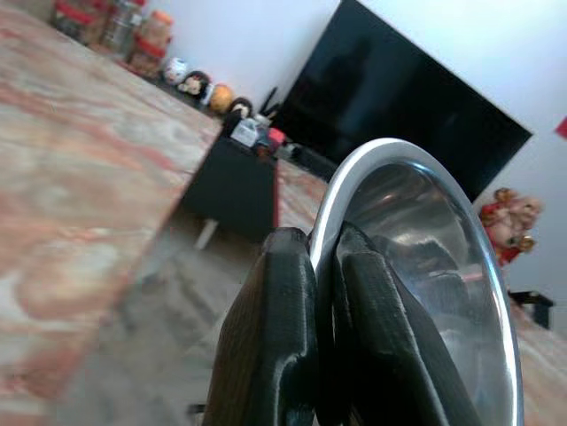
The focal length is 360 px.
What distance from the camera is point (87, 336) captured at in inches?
8.95

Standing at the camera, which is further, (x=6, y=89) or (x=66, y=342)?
(x=6, y=89)

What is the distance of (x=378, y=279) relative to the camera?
0.069 meters

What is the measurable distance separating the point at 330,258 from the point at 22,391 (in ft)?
0.635

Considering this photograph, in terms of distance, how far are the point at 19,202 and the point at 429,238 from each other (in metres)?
0.310

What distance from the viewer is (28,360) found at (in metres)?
0.198

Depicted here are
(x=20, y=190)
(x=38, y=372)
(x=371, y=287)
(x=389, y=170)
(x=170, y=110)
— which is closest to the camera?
(x=371, y=287)

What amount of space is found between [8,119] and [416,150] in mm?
432

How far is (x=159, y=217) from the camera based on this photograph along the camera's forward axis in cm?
38.0

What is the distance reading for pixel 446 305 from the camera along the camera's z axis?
16.4 cm

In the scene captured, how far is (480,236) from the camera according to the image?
0.168m

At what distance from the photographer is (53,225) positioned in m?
0.290

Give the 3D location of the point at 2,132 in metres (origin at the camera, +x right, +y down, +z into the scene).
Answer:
(-0.284, -0.082, 0.359)

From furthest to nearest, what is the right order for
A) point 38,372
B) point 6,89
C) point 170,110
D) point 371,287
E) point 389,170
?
point 170,110 > point 6,89 > point 38,372 > point 389,170 > point 371,287

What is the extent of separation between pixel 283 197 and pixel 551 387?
52.2 cm

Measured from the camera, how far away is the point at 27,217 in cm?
28.3

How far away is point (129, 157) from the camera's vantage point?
0.457 m

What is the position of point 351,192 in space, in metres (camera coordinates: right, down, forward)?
(0.018, -0.006, 0.099)

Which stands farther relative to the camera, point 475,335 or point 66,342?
point 66,342

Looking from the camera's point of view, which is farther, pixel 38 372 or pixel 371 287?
pixel 38 372

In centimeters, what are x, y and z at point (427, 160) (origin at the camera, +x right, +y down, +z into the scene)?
(5.7, -2.2, 14.6)

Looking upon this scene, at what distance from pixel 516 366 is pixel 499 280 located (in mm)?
37

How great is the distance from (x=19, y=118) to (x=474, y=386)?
1.579 ft
